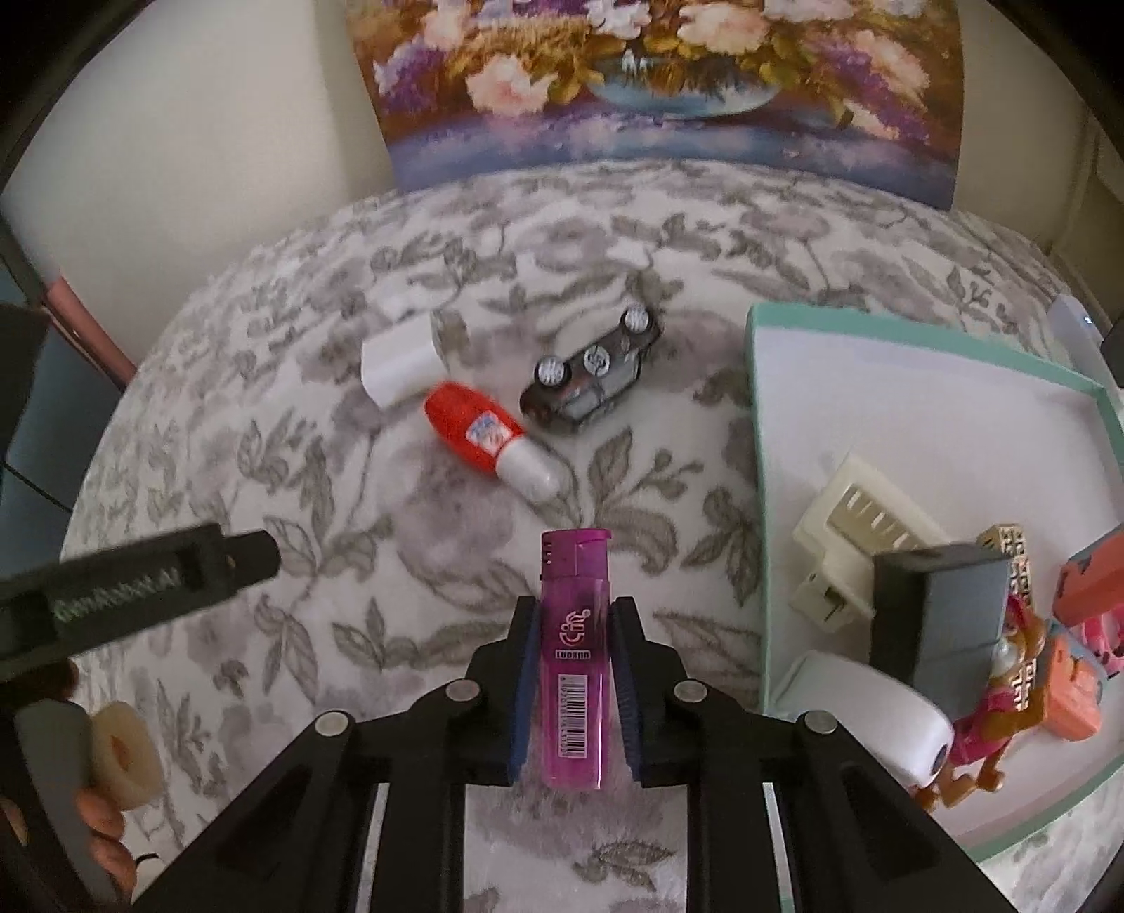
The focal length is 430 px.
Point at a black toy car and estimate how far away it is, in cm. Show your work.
Pixel: (594, 380)
Edges: (581, 349), (613, 403)
Apparent span = sqrt((613 - 581)**2 + (403 - 349)**2) = 63 px
Actual span ~ 2.5 cm
Depth = focal length * actual span / apparent span = 430 * 2.5 / 63 = 17.1 cm
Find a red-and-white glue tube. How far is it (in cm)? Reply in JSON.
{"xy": [492, 439], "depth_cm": 17.0}
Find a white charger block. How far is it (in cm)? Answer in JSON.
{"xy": [404, 366], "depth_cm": 19.6}
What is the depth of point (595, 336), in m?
0.209
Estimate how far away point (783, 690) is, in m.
0.113
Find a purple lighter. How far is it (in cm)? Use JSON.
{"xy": [573, 633], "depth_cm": 11.5}
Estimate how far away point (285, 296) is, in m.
0.324
